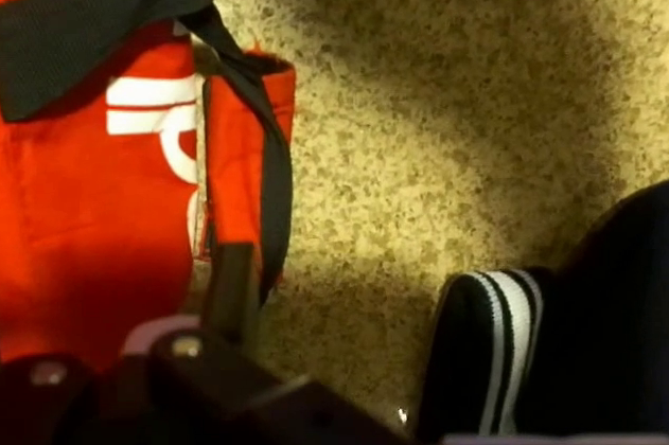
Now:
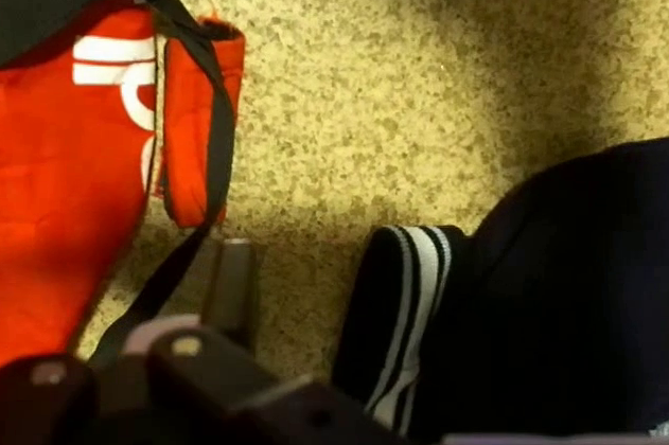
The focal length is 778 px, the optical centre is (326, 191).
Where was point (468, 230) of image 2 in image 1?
[555, 269]
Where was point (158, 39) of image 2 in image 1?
[197, 78]
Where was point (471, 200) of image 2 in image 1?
[555, 236]
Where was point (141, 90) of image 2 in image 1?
[183, 137]
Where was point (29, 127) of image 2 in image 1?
[62, 189]
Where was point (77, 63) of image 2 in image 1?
[112, 109]
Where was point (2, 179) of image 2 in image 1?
[33, 254]
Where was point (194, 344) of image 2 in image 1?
on the gripper
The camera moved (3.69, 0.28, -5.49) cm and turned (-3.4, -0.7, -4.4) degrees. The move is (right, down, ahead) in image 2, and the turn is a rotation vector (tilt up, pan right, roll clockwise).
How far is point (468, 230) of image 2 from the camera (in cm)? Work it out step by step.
In image 1: (555, 269)
Lens distortion: small
With the camera's turn undone = (555, 269) rotated by (3.4, 0.7, 4.4) degrees = (559, 240)
Parallax in x = 559 - 468 = 91 px
Pixels from centre = 559 - 326 = 233 px
Depth = (focal length * move right - pixels from centre * move ahead) / parallax = (778 * 3.69 - 233 * (-5.49)) / 91 = (2870.82 - (-1279.17)) / 91 = 4149.99 / 91 = 45.6 cm
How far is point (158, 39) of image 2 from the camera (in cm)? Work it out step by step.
In image 1: (197, 78)
Lens distortion: small
With the camera's turn undone = (197, 78) rotated by (3.4, 0.7, 4.4) degrees = (216, 21)
Parallax in x = 216 - 158 = 58 px
Pixels from centre = 216 - 326 = -110 px
Depth = (focal length * move right - pixels from centre * move ahead) / parallax = (778 * 3.69 - (-110) * (-5.49)) / 58 = (2870.82 - 603.9) / 58 = 2266.92 / 58 = 39.1 cm
